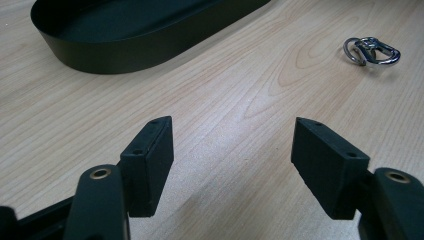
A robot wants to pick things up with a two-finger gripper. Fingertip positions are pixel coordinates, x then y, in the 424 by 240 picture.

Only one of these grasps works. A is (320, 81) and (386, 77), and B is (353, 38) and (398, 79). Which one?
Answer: B

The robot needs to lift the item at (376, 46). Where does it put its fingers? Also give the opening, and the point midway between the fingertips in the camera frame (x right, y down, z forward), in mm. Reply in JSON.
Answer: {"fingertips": [[319, 41], [420, 72]], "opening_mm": 83, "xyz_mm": [136, -57, 191]}

